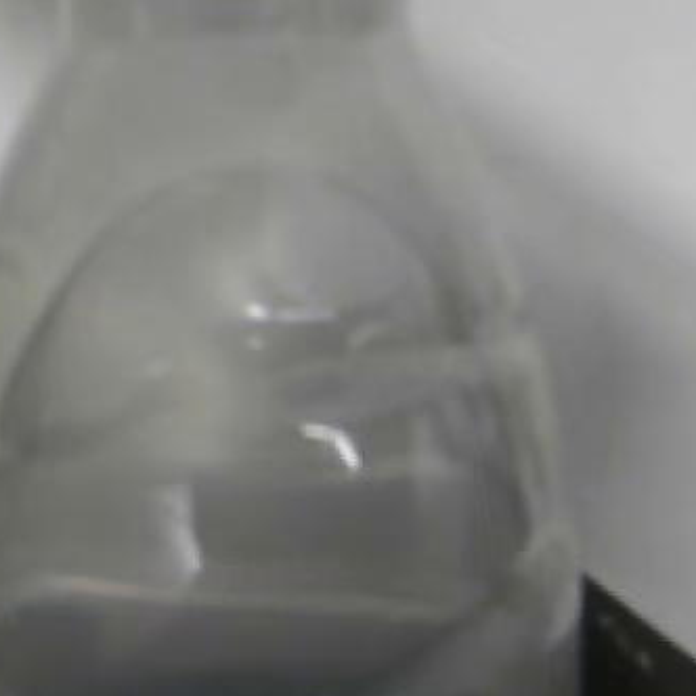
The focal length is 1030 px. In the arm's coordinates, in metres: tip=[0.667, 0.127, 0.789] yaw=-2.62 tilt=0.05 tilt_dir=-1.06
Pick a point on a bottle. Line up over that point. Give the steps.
Bottle: at (319, 468)
Going straight down, the gripper lands at: (227, 581)
Offset right in the picture ≈ 0.012 m
Offset up in the picture ≈ 0.016 m
Picture right, in the arm's axes = (cos(yaw), sin(yaw)) = (cos(-2.62), sin(-2.62)) = (-0.867, -0.498)
Picture up, in the arm's axes = (-sin(yaw), cos(yaw)) = (0.498, -0.867)
Move = offset right · picture right + offset up · picture up = 0.012 · (-0.867, -0.498) + 0.016 · (0.498, -0.867) = (-0.002, -0.020) m
Target = tip + move = (0.667, 0.127) + (-0.002, -0.020) = (0.665, 0.107) m
Length of the move = √((-0.002)² + (-0.020)²) = 0.02010 m
Already lined up (within 0.02 m)? 0.02010 ≥ 0.02, so no
